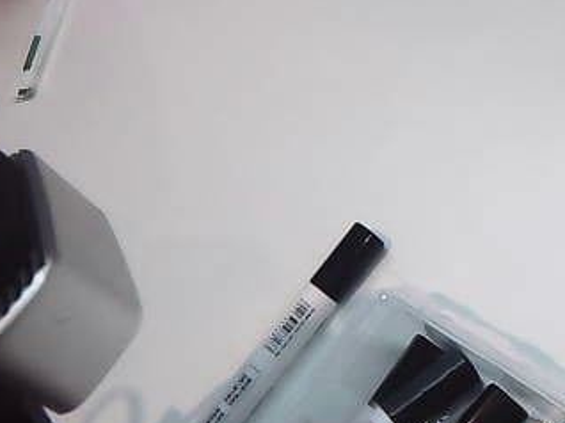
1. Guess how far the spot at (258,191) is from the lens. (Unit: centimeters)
The spot at (258,191) sits about 38.4 centimeters away.
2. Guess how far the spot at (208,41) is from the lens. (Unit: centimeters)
The spot at (208,41) sits about 46.4 centimeters away.
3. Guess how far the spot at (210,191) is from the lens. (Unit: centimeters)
The spot at (210,191) sits about 40.3 centimeters away.
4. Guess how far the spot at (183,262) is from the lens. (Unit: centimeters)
The spot at (183,262) sits about 38.9 centimeters away.
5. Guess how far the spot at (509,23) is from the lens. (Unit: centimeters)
The spot at (509,23) sits about 34.8 centimeters away.
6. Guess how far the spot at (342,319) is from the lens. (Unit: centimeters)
The spot at (342,319) sits about 32.1 centimeters away.
